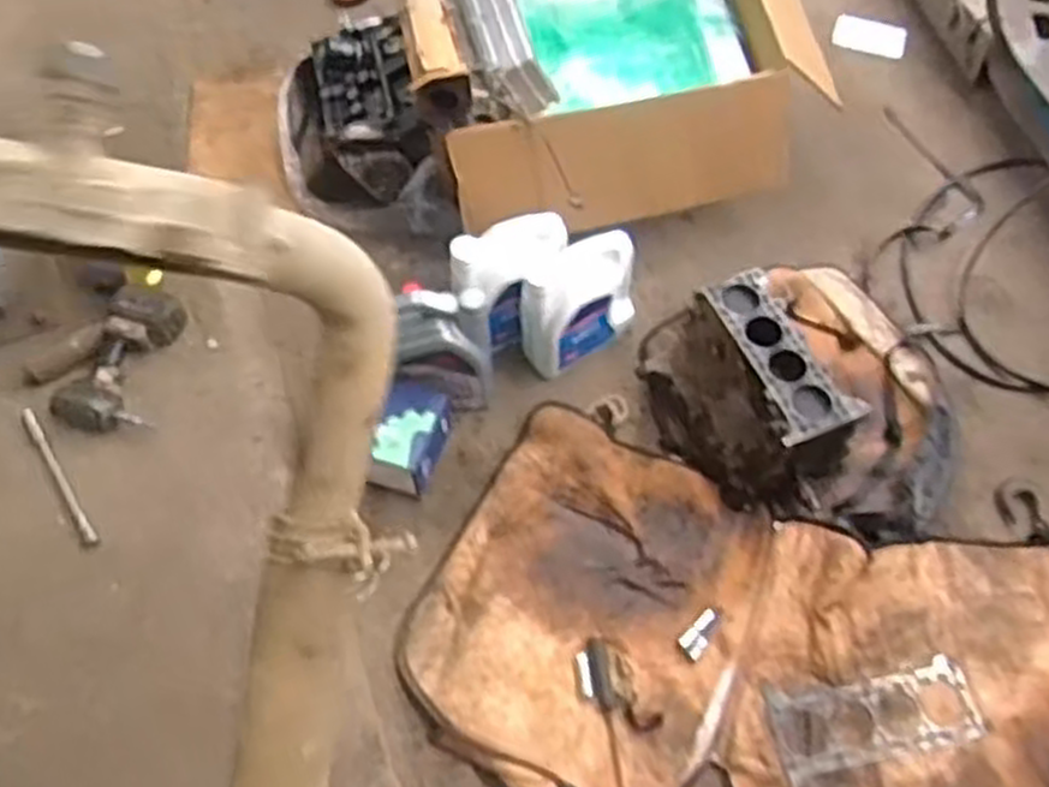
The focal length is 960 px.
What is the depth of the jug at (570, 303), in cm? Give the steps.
Edge pixels: (624, 231), (541, 377)
Actual span ≈ 31.3 cm
Apparent span = sqrt((624 - 541)^2 + (377 - 231)^2) = 168 px
Distance = focal length * actual span / apparent span = 960 * 31.3 / 168 = 178.9 cm
